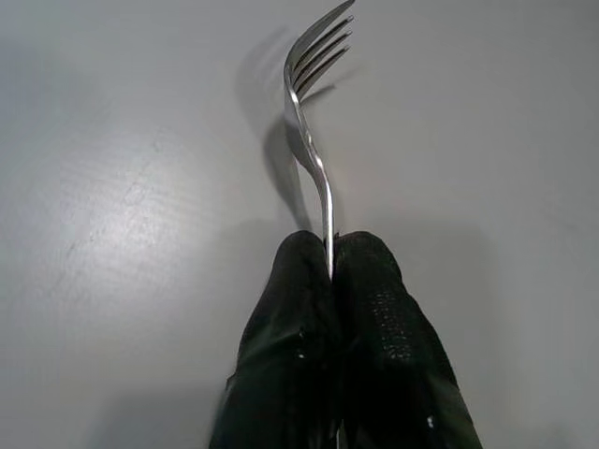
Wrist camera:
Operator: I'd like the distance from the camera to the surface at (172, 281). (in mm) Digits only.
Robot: 104
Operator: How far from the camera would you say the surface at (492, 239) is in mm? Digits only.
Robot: 137
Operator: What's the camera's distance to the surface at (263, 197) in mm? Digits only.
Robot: 121
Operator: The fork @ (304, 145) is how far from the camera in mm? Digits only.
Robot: 103
